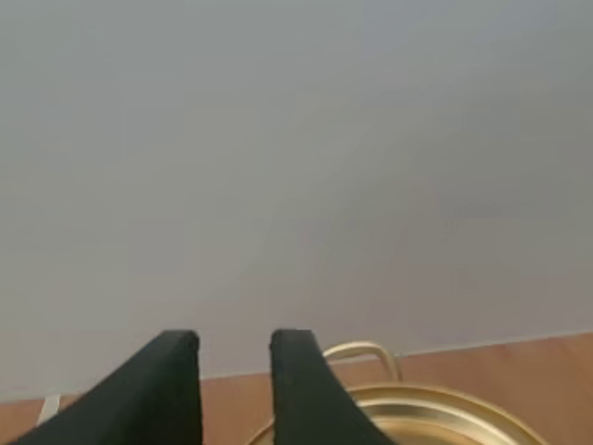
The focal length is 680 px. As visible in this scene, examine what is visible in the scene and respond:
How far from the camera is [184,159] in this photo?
433 millimetres

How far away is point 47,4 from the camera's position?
0.379m

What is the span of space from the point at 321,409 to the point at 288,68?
340mm

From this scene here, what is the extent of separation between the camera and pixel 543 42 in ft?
1.358

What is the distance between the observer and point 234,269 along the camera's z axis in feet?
1.563

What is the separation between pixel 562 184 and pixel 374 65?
16.3cm

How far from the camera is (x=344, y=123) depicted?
0.430 m

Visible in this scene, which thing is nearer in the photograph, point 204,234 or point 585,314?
point 204,234

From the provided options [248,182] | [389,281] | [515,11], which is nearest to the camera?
[515,11]

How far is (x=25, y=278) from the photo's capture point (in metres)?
0.465

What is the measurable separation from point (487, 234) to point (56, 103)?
0.986 feet

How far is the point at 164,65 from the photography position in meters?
0.402

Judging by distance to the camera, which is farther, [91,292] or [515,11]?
[91,292]

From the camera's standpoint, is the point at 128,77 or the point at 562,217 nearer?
the point at 128,77

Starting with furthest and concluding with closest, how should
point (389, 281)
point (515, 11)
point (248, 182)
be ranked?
point (389, 281)
point (248, 182)
point (515, 11)

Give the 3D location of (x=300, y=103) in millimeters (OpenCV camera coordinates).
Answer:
(3, -74, 421)

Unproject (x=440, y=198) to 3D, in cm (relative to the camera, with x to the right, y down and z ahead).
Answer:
(9.8, -1.7, 46.3)

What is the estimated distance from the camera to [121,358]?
19.82 inches

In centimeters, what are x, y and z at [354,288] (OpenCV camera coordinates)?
(4.2, 4.7, 49.3)

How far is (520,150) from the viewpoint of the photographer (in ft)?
1.478

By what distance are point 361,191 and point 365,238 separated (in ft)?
0.122

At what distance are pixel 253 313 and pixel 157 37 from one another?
20.7 cm

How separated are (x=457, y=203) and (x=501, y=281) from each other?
0.078 m
